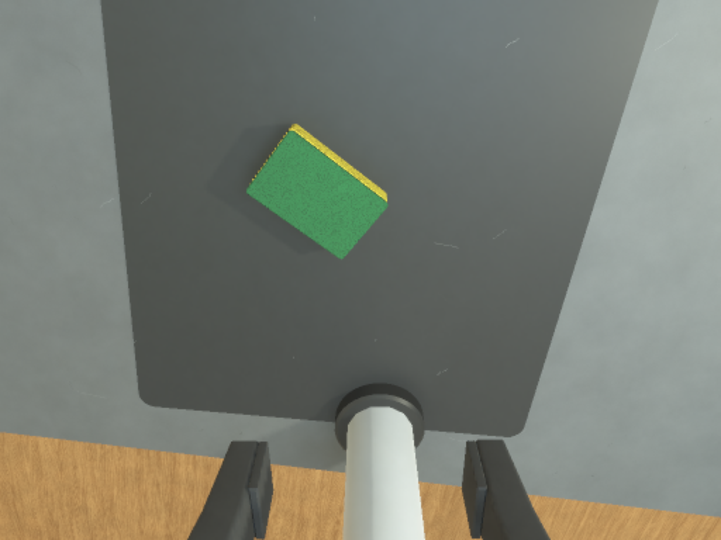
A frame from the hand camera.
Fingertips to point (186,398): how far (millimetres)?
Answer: Point (186,398) sits 449 mm from the gripper's fingertips.
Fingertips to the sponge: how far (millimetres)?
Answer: The sponge sits 300 mm from the gripper's fingertips.
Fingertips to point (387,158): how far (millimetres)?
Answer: Point (387,158) sits 327 mm from the gripper's fingertips.
